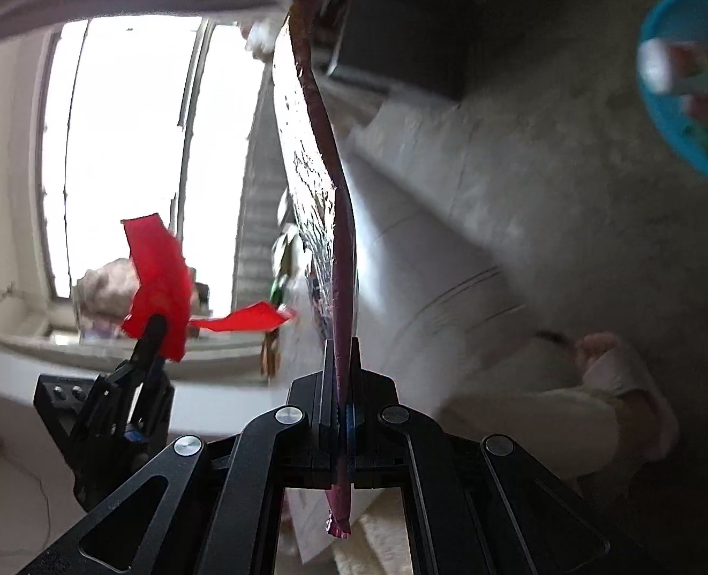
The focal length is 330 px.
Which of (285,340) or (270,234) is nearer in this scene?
(285,340)

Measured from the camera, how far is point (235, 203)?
7.373 ft

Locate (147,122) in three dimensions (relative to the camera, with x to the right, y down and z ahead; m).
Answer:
(-1.486, -1.170, 1.797)

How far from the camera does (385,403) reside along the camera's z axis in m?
0.09

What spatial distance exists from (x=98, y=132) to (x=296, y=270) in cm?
237.9

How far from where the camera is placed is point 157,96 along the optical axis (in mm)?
1726

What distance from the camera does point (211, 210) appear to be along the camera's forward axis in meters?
2.23

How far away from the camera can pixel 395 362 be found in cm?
22.7

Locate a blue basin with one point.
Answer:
[700,95]

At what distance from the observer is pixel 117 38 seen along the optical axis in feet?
4.48

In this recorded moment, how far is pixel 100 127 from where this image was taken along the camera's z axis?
167.5 cm

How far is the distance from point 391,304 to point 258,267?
2.43m

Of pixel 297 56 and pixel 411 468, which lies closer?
pixel 411 468

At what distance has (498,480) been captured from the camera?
0.189 feet

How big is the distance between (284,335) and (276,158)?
6.103 feet

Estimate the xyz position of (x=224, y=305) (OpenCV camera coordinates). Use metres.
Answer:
(-1.093, 0.160, 2.637)

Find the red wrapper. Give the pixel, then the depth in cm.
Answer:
(159, 282), 21.9 cm

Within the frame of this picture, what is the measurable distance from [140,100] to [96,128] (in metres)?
0.42

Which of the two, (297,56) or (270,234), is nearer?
(297,56)
